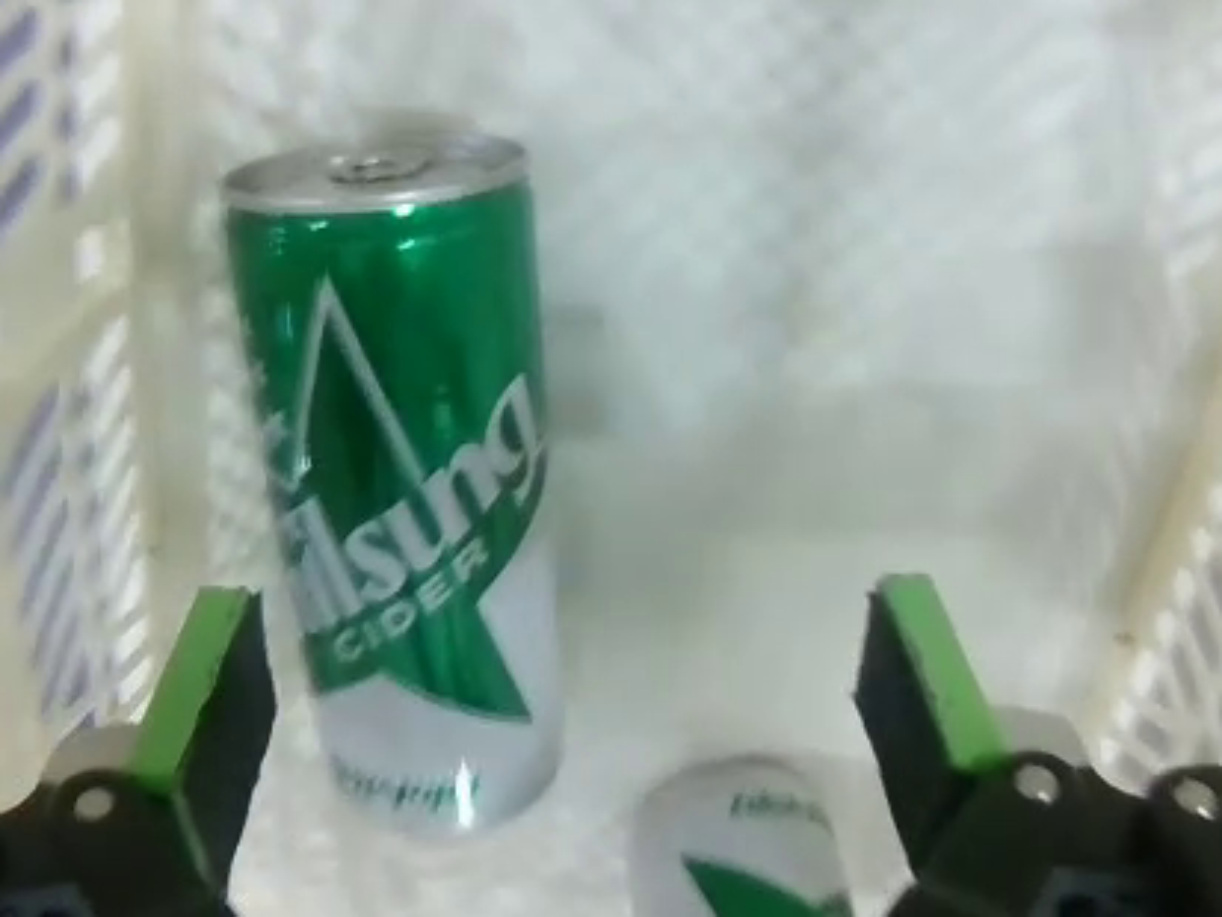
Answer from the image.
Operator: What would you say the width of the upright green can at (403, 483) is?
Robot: 4.6 centimetres
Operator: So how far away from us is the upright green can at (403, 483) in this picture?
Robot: 16.7 centimetres
